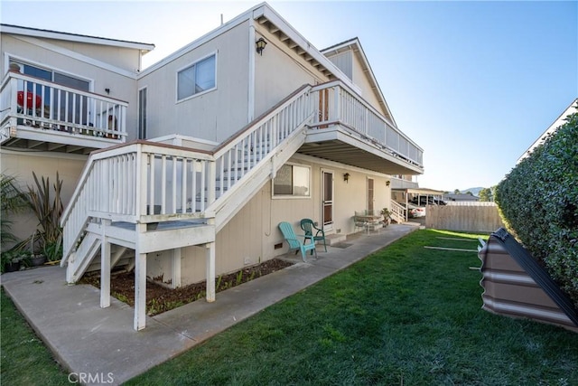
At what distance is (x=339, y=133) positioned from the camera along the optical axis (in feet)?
19.1

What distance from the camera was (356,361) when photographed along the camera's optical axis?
8.53ft

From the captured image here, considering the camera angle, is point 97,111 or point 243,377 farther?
point 97,111

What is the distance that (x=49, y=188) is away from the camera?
260 inches

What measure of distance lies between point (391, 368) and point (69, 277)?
17.0 ft

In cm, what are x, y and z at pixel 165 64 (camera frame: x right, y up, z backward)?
(-386, 401, -837)

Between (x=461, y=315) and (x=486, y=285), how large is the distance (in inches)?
24.0

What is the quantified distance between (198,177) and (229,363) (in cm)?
365

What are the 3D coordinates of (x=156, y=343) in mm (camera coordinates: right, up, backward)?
(-1396, -1592, -2822)

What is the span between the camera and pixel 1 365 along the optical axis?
2516mm

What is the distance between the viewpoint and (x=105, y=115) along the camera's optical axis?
301 inches

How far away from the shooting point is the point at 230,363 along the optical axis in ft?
8.28

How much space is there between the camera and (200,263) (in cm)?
496

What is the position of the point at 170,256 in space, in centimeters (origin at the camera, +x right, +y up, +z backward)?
(-205, -109, -462)

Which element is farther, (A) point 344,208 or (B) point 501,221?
(B) point 501,221

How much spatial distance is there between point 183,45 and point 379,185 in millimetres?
11353

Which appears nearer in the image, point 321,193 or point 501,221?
point 321,193

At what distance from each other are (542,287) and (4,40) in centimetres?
1206

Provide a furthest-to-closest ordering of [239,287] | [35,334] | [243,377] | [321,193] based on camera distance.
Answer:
[321,193] → [239,287] → [35,334] → [243,377]

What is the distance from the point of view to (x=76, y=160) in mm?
7133

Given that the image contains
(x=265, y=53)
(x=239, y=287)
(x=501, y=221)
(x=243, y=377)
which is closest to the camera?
(x=243, y=377)

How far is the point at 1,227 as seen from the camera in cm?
576

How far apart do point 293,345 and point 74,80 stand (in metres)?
9.85
